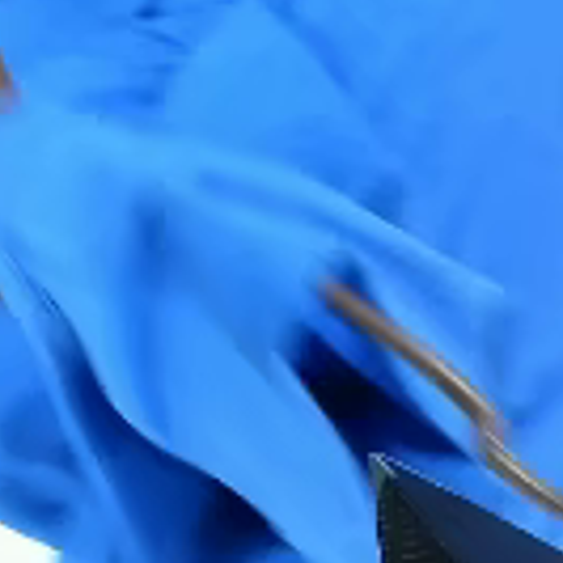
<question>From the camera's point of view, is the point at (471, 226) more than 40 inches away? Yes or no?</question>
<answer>No</answer>
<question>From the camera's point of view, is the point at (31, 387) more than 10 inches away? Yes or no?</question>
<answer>Yes</answer>
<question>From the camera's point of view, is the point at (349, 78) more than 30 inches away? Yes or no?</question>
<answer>No</answer>
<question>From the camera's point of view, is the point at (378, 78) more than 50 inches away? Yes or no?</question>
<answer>No</answer>
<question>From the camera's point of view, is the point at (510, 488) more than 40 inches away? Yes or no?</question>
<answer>No</answer>
